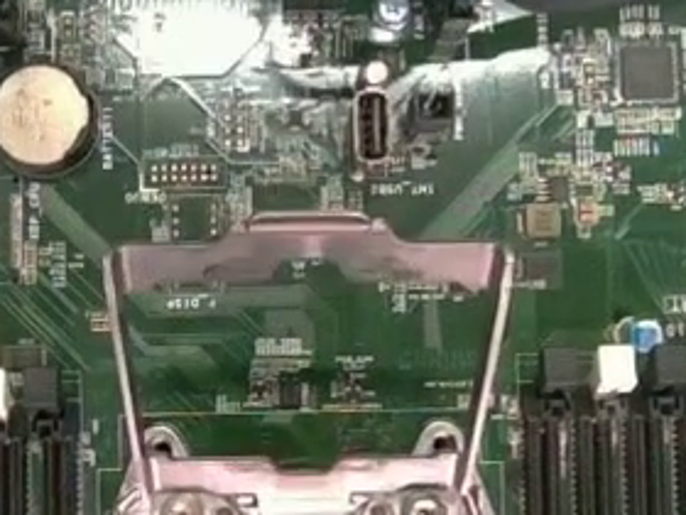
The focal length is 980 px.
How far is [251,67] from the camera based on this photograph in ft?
0.652

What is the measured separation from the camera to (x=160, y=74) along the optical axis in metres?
0.197

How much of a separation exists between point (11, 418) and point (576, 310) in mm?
112

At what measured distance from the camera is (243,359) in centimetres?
19.2

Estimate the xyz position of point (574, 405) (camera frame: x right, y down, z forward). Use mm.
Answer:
(45, 29, 191)

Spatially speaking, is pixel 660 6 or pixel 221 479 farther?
pixel 660 6

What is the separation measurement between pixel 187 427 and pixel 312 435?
0.97 inches

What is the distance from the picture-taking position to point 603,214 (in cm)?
20.0

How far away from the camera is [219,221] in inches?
7.68

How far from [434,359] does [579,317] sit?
30 millimetres

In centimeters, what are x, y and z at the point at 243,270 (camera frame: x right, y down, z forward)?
(-2.0, 0.3, 19.1)

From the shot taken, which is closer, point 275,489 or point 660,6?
point 275,489

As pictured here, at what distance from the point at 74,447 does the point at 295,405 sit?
0.044m

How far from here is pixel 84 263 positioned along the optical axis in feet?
0.630

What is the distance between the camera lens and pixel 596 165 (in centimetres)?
20.1

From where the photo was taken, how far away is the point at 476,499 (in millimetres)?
190
